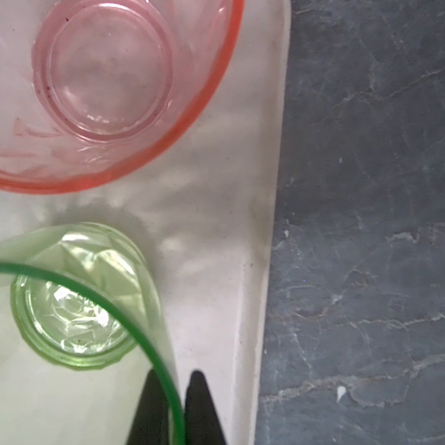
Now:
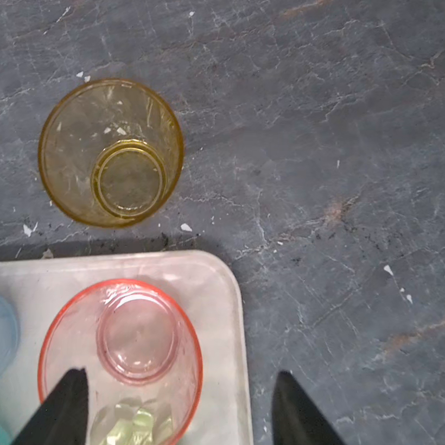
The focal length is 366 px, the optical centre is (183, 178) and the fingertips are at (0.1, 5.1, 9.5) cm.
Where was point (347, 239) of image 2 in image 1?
out of view
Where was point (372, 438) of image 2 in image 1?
[436, 265]
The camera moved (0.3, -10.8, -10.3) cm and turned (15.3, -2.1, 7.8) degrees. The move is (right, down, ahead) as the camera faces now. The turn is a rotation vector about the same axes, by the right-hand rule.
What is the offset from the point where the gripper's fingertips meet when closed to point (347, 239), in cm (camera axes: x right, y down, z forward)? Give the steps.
Match in image 1: out of view, so can't triangulate
Depth by eye ≈ 29.1 cm
Right of the camera ≈ 13.1 cm
Down from the camera ≈ 4.5 cm
Offset = (right, down, depth) - fingertips = (13.1, 4.5, 29.1) - (0.1, 5.1, 9.5) = (13.0, -0.6, 19.6) cm
If I closed now, would that point be between the fingertips? no
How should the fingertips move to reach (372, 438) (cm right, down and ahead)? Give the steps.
Match in image 1: (436, 265)
Lens distortion: small
With the camera's turn undone = (436, 265) rotated by (-15.3, 2.1, -7.8) degrees = (500, 339)
Shift in x = 500 - 372 = 128 px
Pixels from centre = 500 - 183 = 317 px
Depth = (focal length × move right - pixels from centre × move ahead) / shift = (366 × 0.3 - 317 × (-10.3)) / 128 = (109.8 - (-3265.1)) / 128 = 3374.9 / 128 = 26.4 cm
Right of the camera ≈ 13.7 cm
Down from the camera ≈ 17.5 cm
Offset = (right, down, depth) - fingertips = (13.7, 17.5, 26.4) - (0.1, 5.1, 9.5) = (13.6, 12.4, 16.9) cm
If I closed now, would that point be between the fingertips? no
